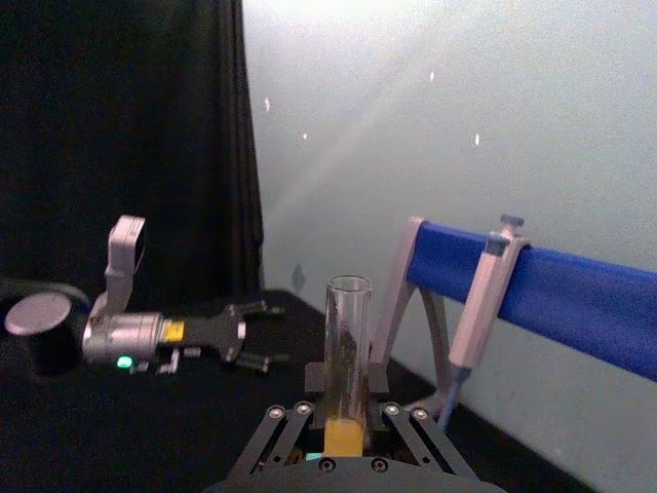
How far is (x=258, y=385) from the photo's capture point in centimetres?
61.3

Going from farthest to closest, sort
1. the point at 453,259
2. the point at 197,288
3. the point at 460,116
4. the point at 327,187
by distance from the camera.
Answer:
1. the point at 197,288
2. the point at 327,187
3. the point at 460,116
4. the point at 453,259

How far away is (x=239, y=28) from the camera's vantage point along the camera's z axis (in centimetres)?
102.5

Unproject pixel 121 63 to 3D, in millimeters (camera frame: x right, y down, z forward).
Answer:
(-459, -413, 900)

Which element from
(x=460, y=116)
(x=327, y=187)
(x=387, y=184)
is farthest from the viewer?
(x=327, y=187)

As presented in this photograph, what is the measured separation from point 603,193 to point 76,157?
0.97 metres

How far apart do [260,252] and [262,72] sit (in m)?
0.47

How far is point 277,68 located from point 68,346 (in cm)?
72.8

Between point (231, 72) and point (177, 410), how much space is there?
82.0 cm

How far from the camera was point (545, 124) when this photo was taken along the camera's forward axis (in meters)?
0.43

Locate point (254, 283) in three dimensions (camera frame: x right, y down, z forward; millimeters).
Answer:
(-205, 106, 1153)

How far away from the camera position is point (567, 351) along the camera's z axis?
0.44 metres

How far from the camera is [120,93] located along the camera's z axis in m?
0.91

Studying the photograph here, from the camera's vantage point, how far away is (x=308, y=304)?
93.2cm

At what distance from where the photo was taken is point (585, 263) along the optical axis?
30.5 centimetres

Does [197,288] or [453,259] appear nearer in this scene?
[453,259]

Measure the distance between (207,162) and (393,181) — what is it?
0.59 metres

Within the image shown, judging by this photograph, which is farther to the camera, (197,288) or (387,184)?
(197,288)

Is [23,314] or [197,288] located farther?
[197,288]

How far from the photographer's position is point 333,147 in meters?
0.78

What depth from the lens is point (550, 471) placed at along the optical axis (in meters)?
0.45

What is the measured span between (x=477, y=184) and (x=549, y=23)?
0.18 metres

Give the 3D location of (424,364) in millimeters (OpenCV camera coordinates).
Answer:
(155, 185, 636)
